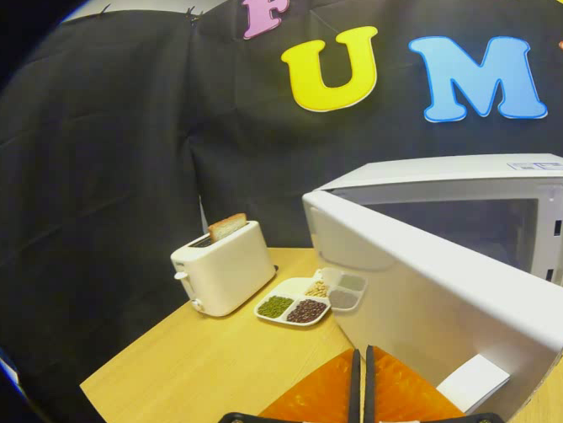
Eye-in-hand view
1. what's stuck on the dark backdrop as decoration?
big colourful letters
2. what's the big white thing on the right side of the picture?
it's a microwave with its door open.
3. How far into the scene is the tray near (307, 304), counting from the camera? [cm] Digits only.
49.8
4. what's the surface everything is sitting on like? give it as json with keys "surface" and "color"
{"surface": "wooden table", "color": "light brown"}
